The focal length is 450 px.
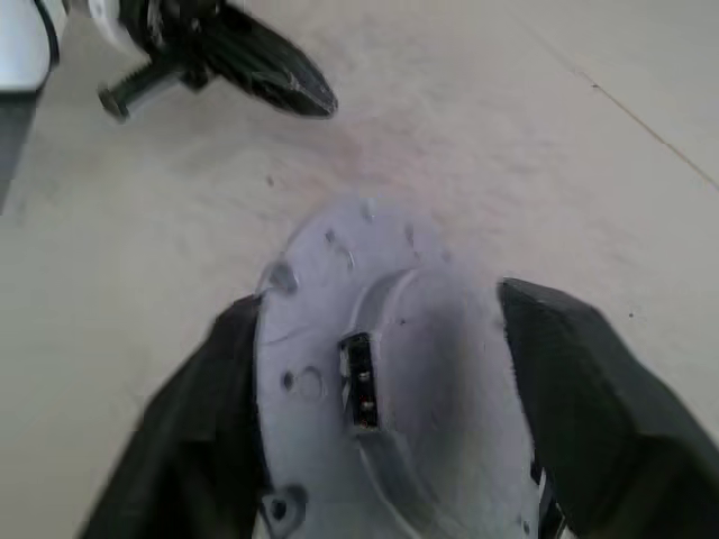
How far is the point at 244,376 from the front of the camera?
6.9 centimetres

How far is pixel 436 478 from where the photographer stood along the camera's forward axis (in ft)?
0.26

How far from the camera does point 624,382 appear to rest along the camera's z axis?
2.44 inches

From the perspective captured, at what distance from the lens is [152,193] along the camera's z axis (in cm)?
20.7

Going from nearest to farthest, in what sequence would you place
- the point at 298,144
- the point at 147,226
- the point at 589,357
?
the point at 589,357
the point at 147,226
the point at 298,144

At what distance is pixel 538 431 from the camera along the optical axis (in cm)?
8.1

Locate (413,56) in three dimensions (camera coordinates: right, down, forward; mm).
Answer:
(45, -156, 326)

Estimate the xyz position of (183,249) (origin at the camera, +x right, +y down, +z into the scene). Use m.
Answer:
(-0.072, -0.008, 0.188)

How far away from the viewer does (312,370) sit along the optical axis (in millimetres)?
77

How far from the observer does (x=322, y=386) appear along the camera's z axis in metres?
0.08

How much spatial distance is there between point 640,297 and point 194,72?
0.766 feet

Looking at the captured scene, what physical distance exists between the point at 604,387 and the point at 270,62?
0.19 m

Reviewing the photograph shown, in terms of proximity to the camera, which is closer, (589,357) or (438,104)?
(589,357)

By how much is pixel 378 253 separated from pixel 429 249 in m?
0.02

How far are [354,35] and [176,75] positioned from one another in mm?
175

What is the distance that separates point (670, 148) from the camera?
0.914ft

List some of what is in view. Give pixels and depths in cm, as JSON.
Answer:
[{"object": "lid", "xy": [394, 371], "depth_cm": 8.3}]

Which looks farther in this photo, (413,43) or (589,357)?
(413,43)
